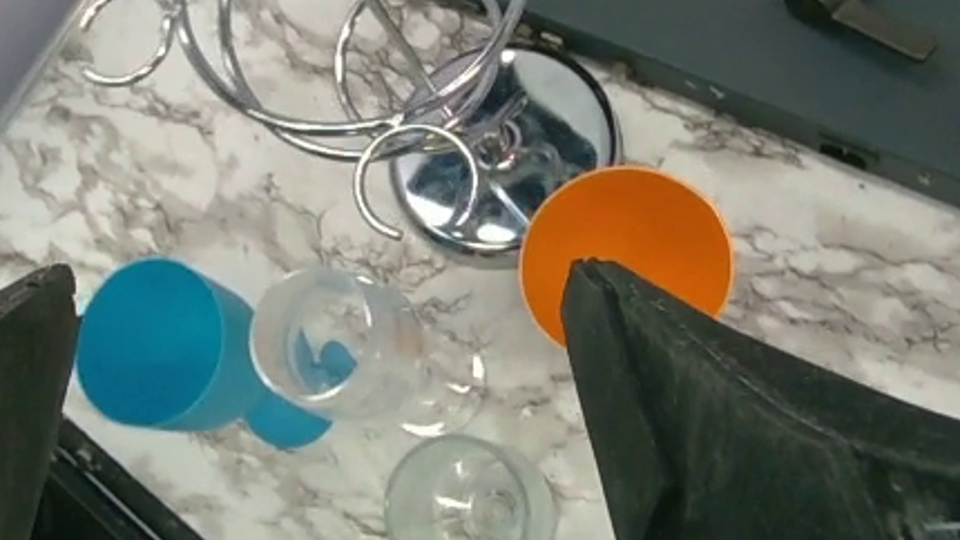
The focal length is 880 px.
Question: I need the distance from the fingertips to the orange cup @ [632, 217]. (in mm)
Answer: 270

